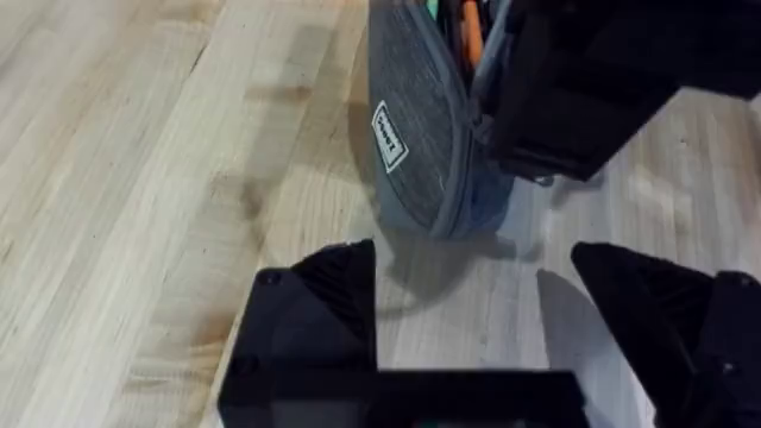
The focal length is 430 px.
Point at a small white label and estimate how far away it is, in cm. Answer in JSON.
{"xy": [395, 150], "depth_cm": 23.8}
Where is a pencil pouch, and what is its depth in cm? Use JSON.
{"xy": [442, 189], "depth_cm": 21.4}
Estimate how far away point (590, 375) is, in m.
0.232
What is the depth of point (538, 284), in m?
0.252
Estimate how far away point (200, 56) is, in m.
0.322
